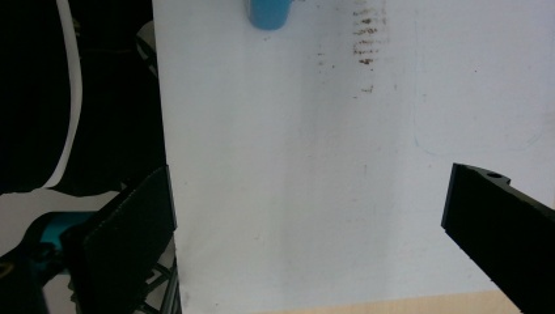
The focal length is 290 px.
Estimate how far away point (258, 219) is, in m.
0.35
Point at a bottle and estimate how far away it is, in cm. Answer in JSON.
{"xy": [267, 15], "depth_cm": 27.5}
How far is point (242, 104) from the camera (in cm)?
32.7
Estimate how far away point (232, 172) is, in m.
0.34
